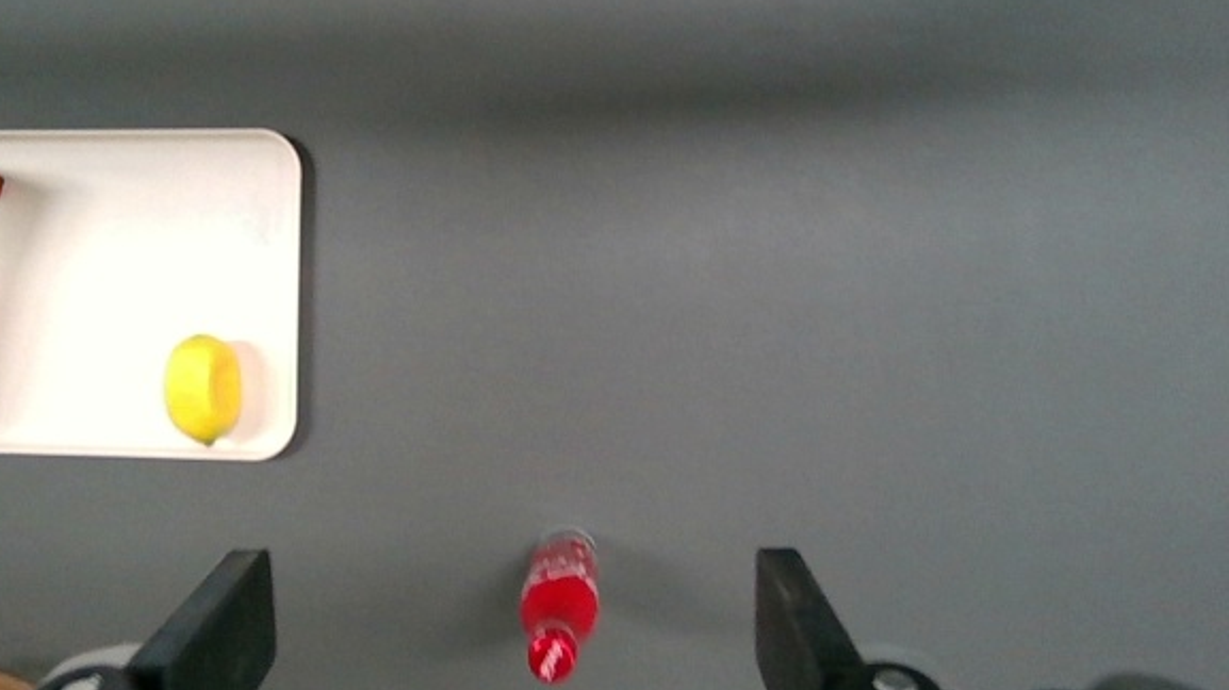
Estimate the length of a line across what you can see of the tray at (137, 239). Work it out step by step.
Physical size ~ 26.8 cm
Edges: (81, 454), (87, 133)
Size in the image = sqrt((87 - 81)**2 + (454 - 133)**2) = 321 px
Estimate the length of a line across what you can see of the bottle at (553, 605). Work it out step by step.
Physical size ~ 5.1 cm
Edges: (520, 605), (597, 605)
Size in the image = 597 - 520 = 77 px
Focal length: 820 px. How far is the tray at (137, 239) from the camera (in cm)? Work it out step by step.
Depth = focal length * physical size / size in the image = 820 * 26.8 / 321 = 68.5 cm
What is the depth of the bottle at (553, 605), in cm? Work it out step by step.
Depth = focal length * physical size / size in the image = 820 * 5.1 / 77 = 54.3 cm
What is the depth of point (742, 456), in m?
0.642
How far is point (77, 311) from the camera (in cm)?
67.6
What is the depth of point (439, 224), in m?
0.664
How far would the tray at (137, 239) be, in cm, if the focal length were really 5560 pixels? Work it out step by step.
Depth = focal length * physical size / size in the image = 5560 * 26.8 / 321 = 464.2 cm
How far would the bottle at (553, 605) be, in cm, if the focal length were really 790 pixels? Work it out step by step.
Depth = focal length * physical size / size in the image = 790 * 5.1 / 77 = 52.3 cm
